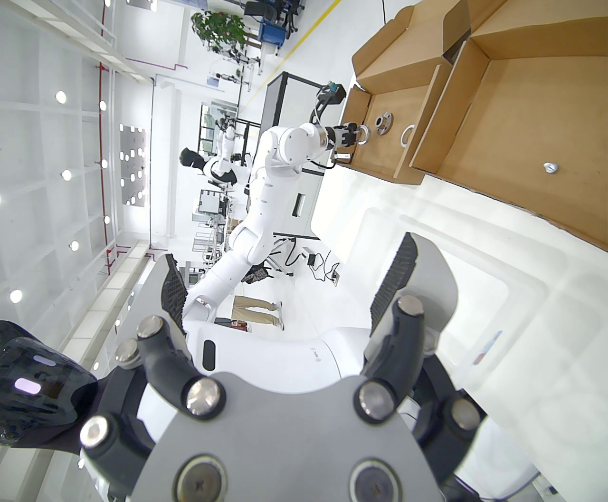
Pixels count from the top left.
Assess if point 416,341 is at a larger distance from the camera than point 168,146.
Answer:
no
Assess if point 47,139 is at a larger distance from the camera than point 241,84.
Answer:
no
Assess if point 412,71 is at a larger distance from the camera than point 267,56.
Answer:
no
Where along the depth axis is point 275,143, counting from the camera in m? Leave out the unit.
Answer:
0.49
